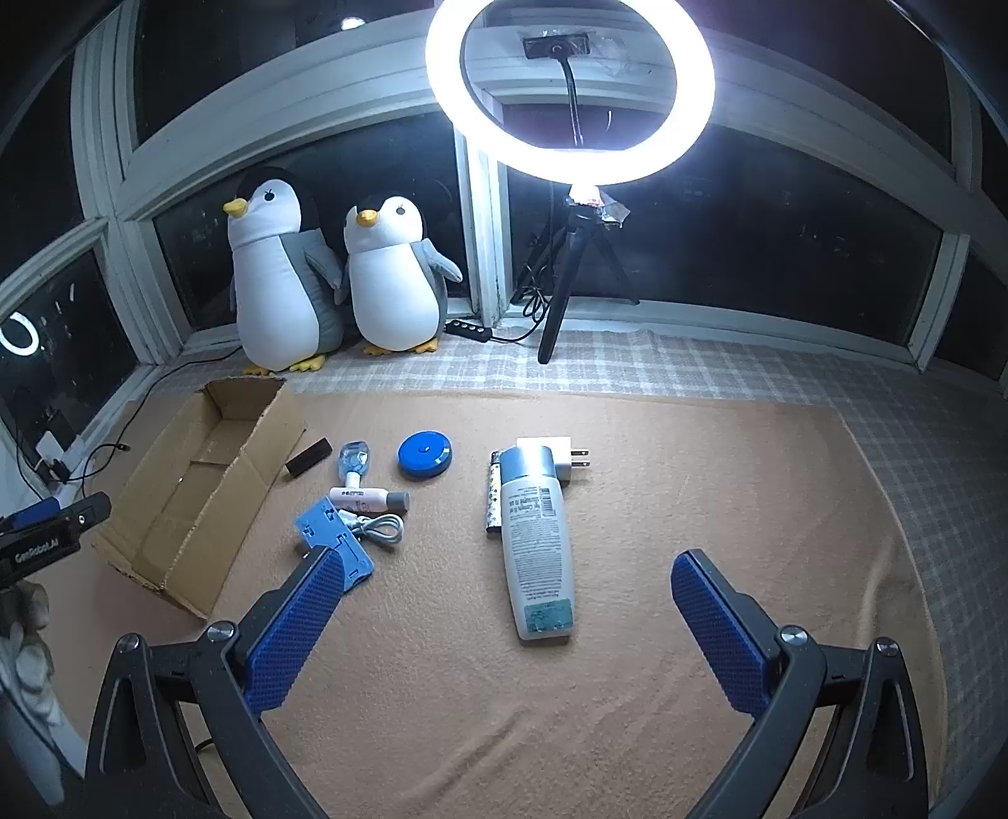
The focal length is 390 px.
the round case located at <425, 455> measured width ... 5.1 cm
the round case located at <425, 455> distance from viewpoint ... 34.9 cm
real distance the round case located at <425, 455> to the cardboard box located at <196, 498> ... 27.9 cm
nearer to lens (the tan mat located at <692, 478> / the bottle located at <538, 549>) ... the bottle
